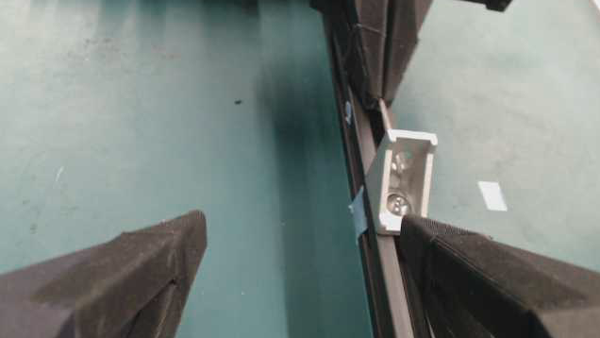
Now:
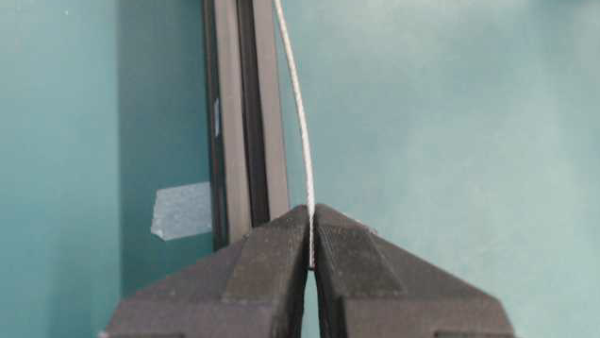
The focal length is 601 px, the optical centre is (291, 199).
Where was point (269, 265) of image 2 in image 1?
moved
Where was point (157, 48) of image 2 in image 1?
[322, 320]
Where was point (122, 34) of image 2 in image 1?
[290, 309]
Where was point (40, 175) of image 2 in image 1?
out of view
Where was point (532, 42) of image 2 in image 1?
out of view
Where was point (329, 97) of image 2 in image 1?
out of view
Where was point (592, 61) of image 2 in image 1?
out of view
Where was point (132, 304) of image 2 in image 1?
on the gripper
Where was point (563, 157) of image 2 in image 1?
out of view
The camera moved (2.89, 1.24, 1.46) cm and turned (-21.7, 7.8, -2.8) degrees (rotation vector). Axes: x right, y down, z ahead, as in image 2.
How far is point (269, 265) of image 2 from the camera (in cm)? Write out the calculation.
Same point in image 1: it moved, so can't triangulate
Depth ≈ 8.9 cm
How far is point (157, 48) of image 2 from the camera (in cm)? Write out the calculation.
Same point in image 1: (322, 320)
Lens distortion: small
Corrected for the turn = (322, 320) rotated by (21.7, -7.8, 2.8) degrees = (239, 89)
Disparity in x = 239 - 157 = 82 px
Pixels from centre = 239 - 291 = -52 px
Depth = (focal length × move right - pixels from centre × move ahead) / disparity = (601 × 2.89 - (-52) × 1.46) / 82 = (1736.89 - (-75.92)) / 82 = 1812.81 / 82 = 22.1 cm
